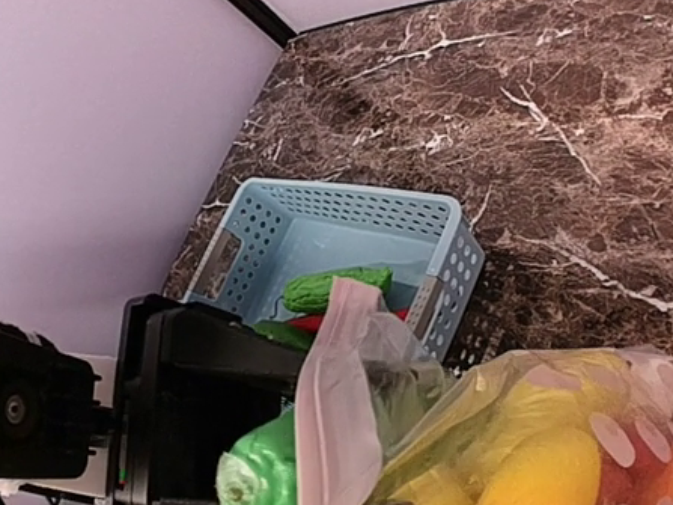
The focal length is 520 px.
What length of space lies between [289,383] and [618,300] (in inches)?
11.80

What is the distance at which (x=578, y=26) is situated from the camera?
0.48 metres

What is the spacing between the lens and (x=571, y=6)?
1.645 feet

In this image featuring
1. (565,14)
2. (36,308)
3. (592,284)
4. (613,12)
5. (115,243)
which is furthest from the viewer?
(115,243)

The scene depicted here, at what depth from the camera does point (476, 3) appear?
603 mm

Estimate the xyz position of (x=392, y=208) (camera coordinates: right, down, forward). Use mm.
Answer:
(50, -39, 457)

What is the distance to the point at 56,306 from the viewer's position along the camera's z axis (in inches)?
26.89

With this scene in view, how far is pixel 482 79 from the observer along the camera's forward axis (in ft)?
1.77

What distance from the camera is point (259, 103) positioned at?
83.0 cm

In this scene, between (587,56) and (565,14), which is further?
(565,14)

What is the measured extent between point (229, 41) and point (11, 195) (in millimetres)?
457

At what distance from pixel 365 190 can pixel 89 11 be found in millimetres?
551

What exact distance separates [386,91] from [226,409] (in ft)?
1.75

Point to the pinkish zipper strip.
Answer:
[330, 410]

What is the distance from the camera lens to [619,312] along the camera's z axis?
34.7cm

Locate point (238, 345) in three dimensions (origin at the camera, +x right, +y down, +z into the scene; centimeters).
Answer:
(-3.0, 2.9, 15.5)

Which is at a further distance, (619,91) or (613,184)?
(619,91)

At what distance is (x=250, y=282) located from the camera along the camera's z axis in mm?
596
